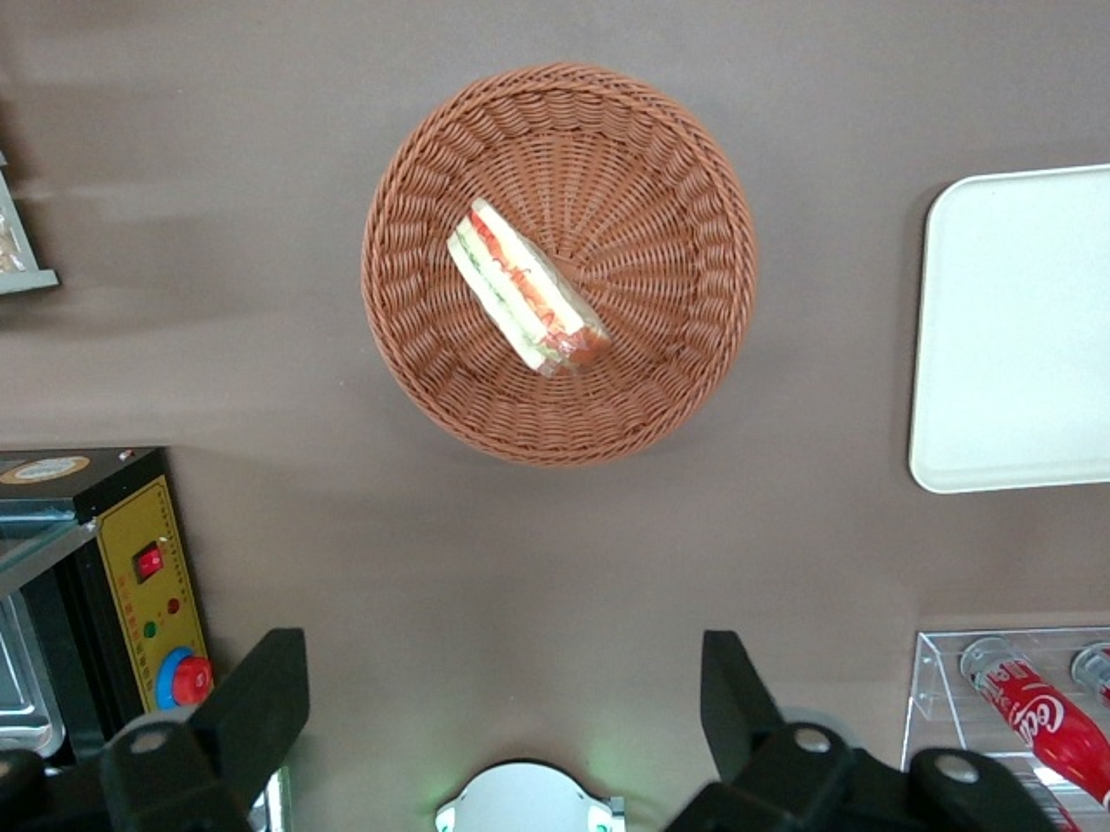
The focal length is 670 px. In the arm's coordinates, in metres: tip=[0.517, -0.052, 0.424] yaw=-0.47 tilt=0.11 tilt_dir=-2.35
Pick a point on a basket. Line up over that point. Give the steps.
Basket: pixel (602, 172)
Going straight down, the gripper lands at: (559, 351)
Error right in the image ≈ 0.034 m
Error up in the image ≈ 0.142 m
Image right, in the arm's axes = (cos(yaw), sin(yaw)) = (cos(-0.47), sin(-0.47)) = (0.892, -0.453)
Image up, in the arm's axes = (-sin(yaw), cos(yaw)) = (0.453, 0.892)
Move = error right * image right + error up * image up = 0.034 * (0.892, -0.453) + 0.142 * (0.453, 0.892) = (0.095, 0.111) m
Target = tip + move = (0.517, -0.052) + (0.095, 0.111) = (0.612, 0.059) m
Length of the move = sqrt(0.095^2 + 0.111^2) = 0.146 m
Lined up already (within 0.02 m)? 0.146 >= 0.02, so no
